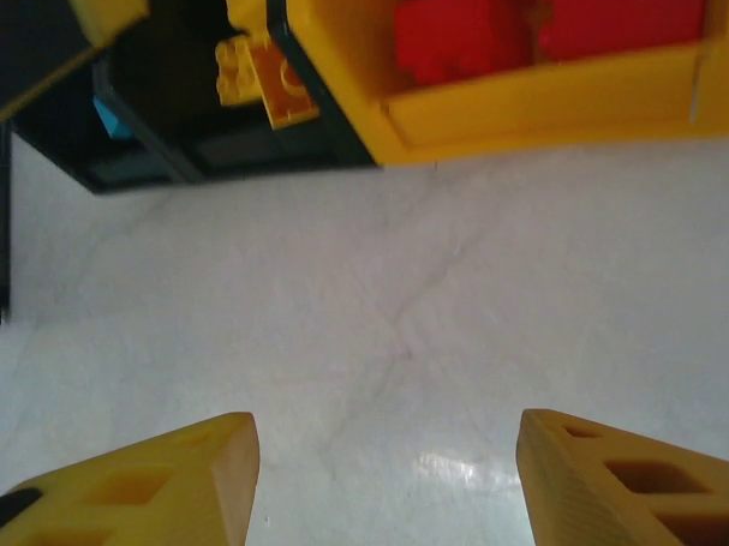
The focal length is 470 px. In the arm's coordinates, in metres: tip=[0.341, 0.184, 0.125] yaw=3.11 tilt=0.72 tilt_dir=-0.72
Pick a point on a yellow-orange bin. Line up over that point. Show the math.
Yellow-orange bin: pixel (703, 89)
Going straight down, the gripper lands at: (545, 342)
Offset right in the image ≈ 0.052 m
Offset up in the image ≈ 0.077 m
Image right, in the arm's axes = (cos(yaw), sin(yaw)) = (cos(3.11), sin(3.11)) = (-1.000, 0.032)
Image up, in the arm's axes = (-sin(yaw), cos(yaw)) = (-0.032, -1.000)
Move = offset right × image right + offset up × image up = 0.052 × (-1.000, 0.032) + 0.077 × (-0.032, -1.000) = (-0.054, -0.075) m
New position = tip + move = (0.341, 0.184) + (-0.054, -0.075) = (0.287, 0.109) m
Length of the move = √((-0.054)² + (-0.075)²) = 0.092 m
Already lined up (within 0.02 m)? 0.092 ≥ 0.02, so no
